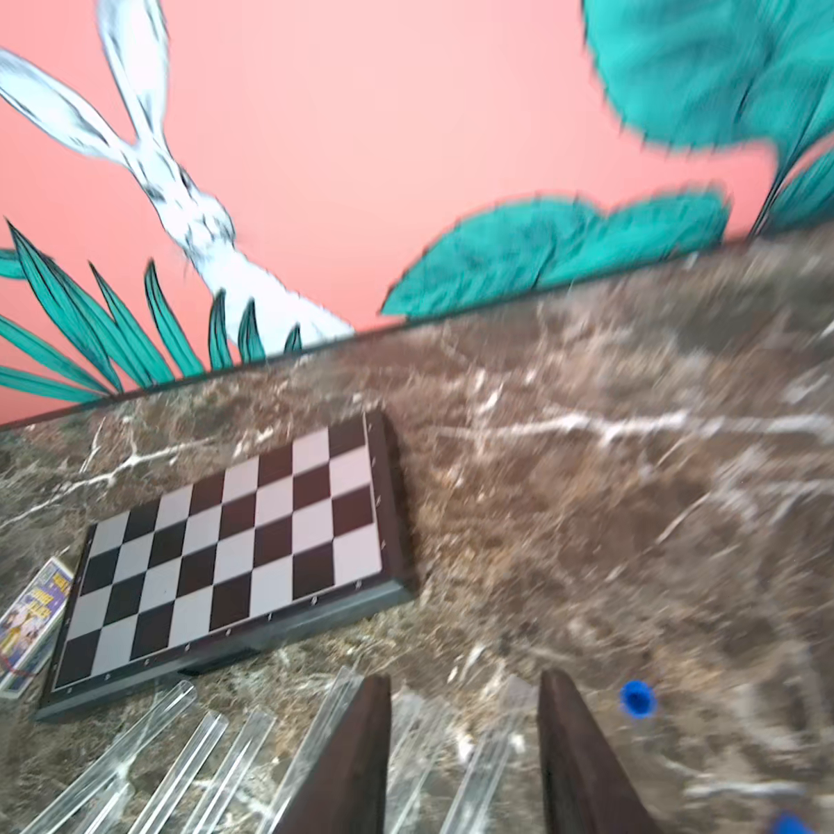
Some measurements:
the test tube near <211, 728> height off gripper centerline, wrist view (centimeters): 22 down
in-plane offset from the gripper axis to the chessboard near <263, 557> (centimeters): 14 to the left, 14 down
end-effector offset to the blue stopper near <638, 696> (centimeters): 9 to the right, 13 down, 10 forward
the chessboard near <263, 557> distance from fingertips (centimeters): 28
